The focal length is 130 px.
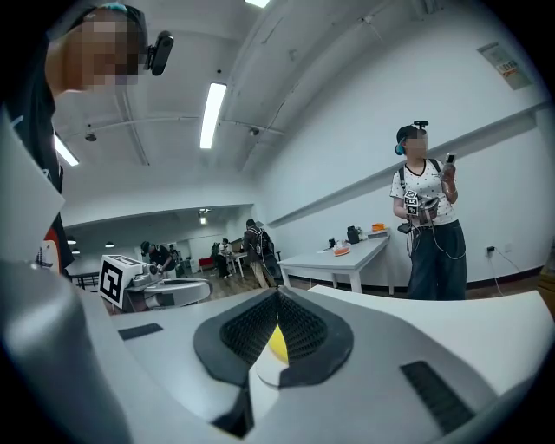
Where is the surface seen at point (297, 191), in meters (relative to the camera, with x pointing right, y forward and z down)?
(0.354, 2.391, -0.577)

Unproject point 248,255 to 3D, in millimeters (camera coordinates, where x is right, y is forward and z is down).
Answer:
(-537, 2309, 605)

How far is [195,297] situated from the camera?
0.565 ft

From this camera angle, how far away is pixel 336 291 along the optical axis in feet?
1.686

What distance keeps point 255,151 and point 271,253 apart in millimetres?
2381

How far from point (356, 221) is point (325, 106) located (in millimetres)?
1776

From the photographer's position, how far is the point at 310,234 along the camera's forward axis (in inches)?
95.35

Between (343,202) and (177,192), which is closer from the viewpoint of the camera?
(343,202)

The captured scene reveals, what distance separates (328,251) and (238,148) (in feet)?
9.859

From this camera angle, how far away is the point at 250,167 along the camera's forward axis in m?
3.565

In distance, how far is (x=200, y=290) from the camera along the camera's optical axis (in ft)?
0.591

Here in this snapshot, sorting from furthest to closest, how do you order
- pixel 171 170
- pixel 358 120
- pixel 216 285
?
pixel 216 285 > pixel 171 170 > pixel 358 120

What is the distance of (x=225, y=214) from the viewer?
5.959 meters

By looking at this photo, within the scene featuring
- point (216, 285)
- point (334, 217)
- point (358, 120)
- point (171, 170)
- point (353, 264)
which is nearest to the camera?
point (353, 264)

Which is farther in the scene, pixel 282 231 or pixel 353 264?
pixel 282 231

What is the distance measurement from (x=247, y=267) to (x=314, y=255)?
4.603 m

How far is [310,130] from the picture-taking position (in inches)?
73.70

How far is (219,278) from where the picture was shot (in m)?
4.273

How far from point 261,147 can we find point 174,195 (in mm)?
2312

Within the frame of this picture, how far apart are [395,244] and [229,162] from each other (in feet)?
12.923

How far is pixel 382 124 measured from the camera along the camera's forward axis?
1.022 metres

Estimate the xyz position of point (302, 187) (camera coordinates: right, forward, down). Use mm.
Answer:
(430, 2266, -612)

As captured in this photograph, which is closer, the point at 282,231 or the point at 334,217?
the point at 334,217
